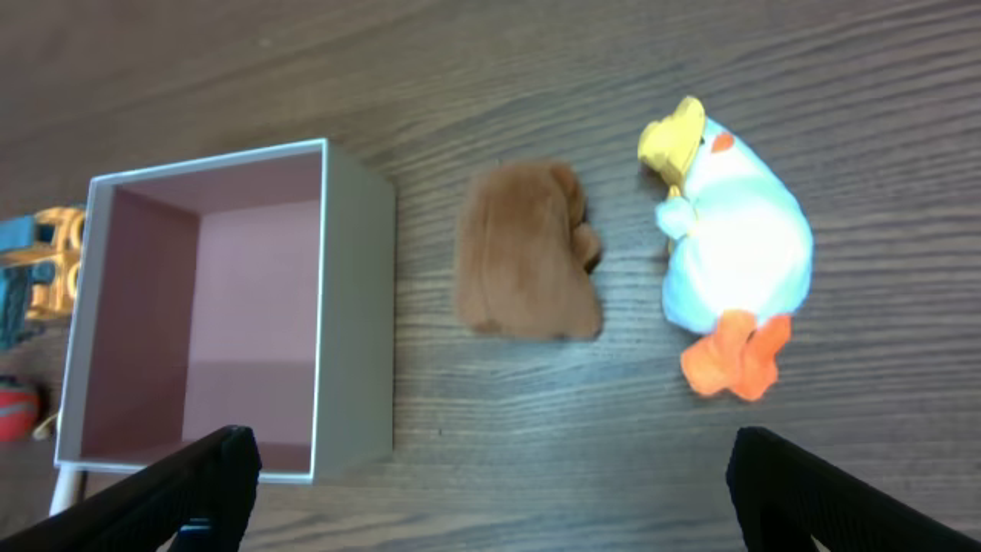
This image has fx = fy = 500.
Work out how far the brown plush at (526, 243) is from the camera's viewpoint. 25.2 centimetres
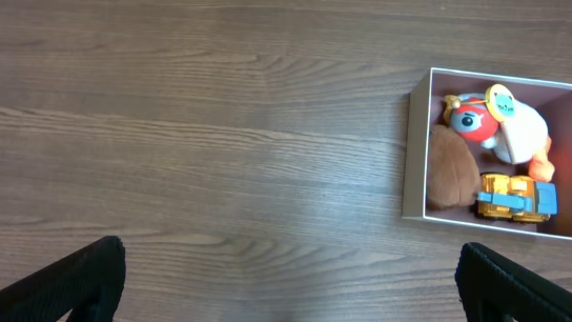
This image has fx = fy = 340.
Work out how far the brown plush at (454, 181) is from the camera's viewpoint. 41.2 centimetres
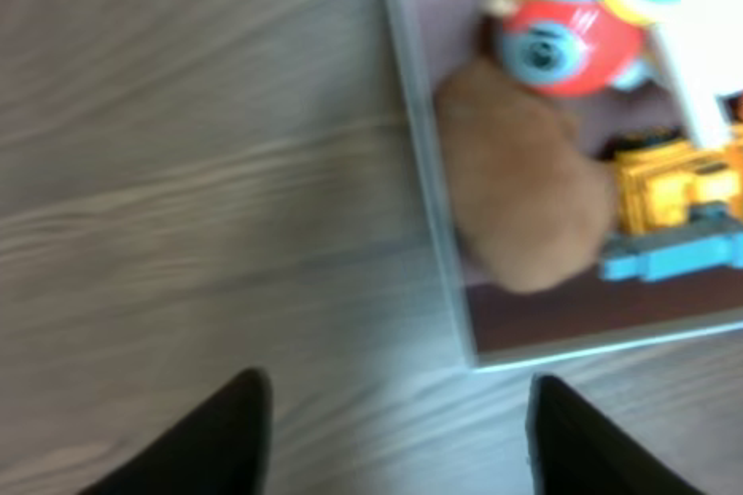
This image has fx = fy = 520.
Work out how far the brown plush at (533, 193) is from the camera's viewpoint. 21.1 centimetres
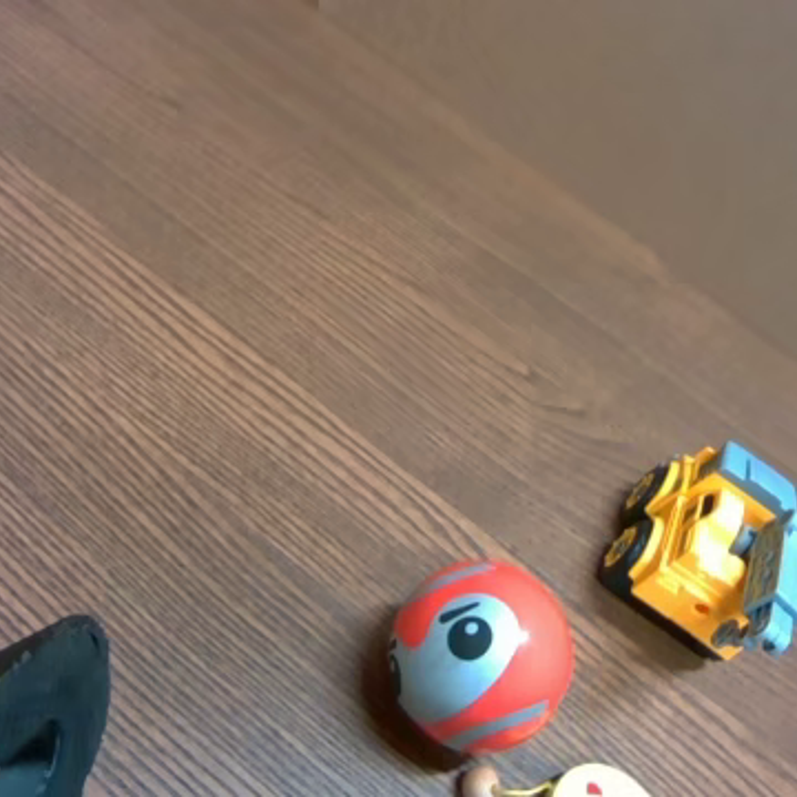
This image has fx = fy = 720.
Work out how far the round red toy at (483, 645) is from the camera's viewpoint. 20.7 centimetres
